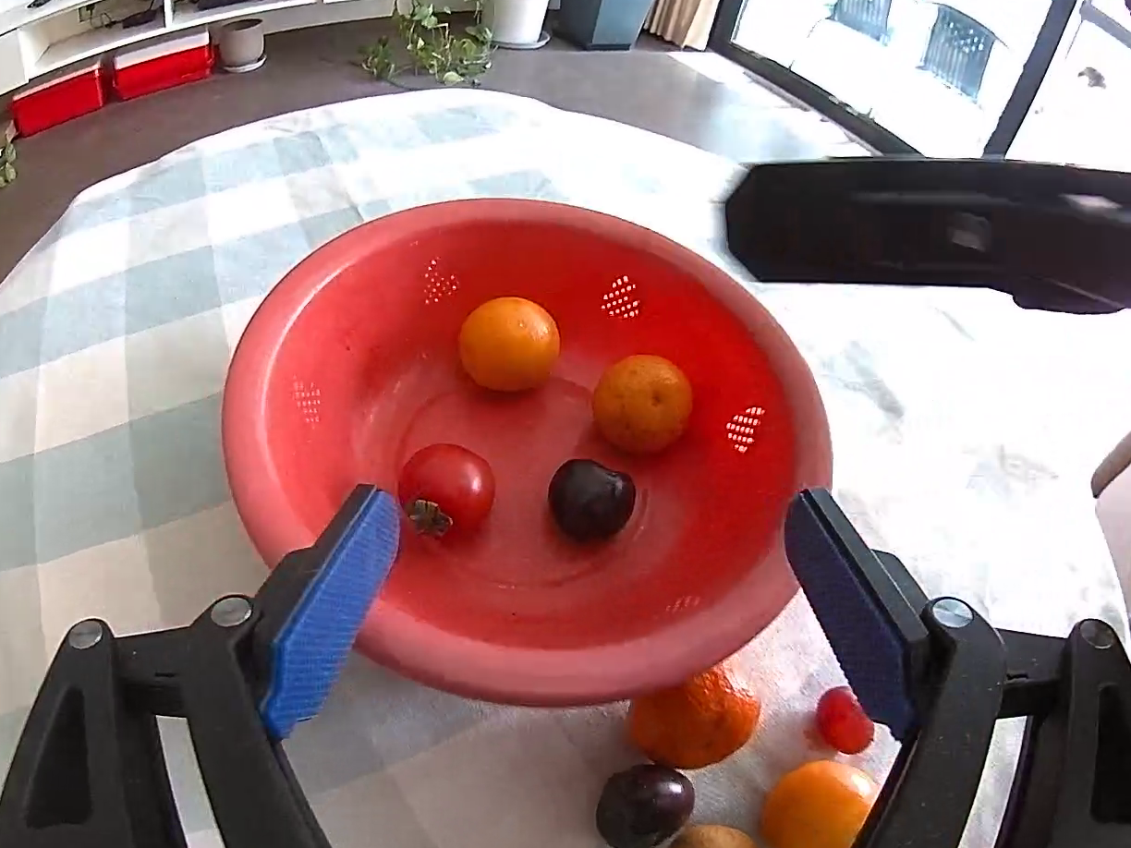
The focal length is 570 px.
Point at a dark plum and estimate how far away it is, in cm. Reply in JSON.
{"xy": [591, 499], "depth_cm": 19.4}
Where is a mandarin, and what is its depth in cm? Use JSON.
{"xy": [693, 720], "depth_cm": 13.5}
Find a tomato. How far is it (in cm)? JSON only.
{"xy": [448, 490], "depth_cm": 17.9}
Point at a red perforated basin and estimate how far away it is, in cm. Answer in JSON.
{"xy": [331, 416], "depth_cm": 19.5}
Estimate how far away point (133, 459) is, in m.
0.175
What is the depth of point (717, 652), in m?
0.125
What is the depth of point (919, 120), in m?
2.015
